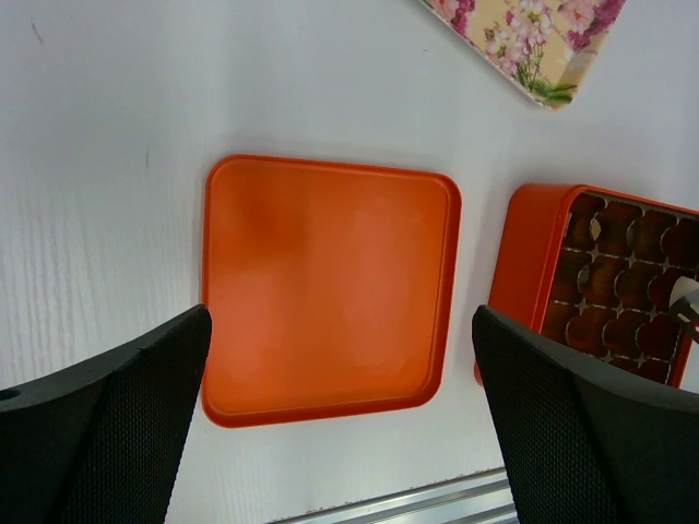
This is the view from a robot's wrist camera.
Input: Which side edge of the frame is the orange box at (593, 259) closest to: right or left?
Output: Right
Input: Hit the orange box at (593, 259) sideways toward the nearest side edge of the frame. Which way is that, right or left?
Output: Right
